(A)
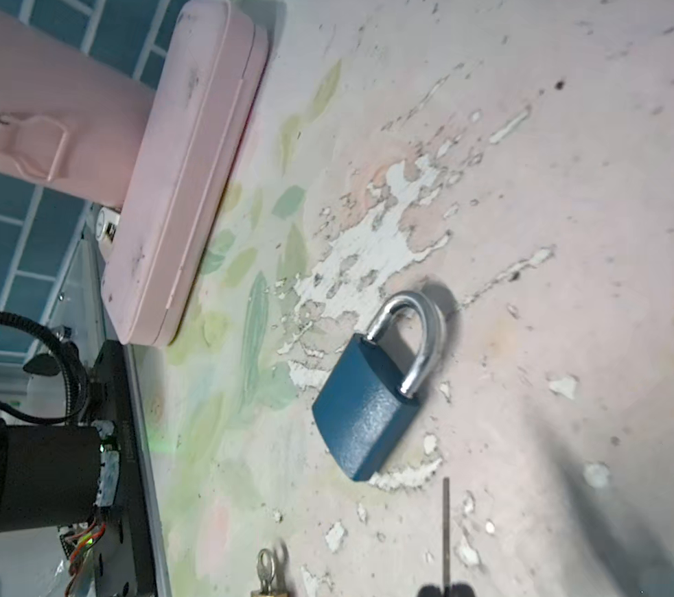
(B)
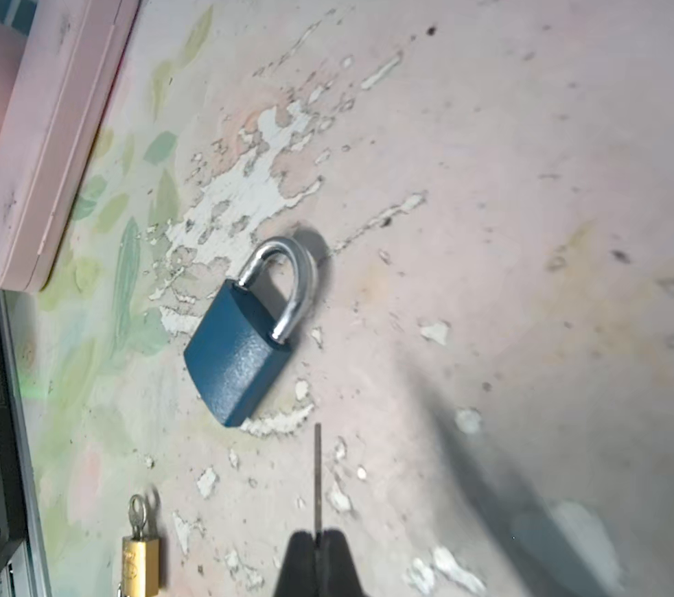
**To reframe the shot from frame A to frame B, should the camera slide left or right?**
right

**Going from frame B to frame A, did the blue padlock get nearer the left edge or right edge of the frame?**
right edge

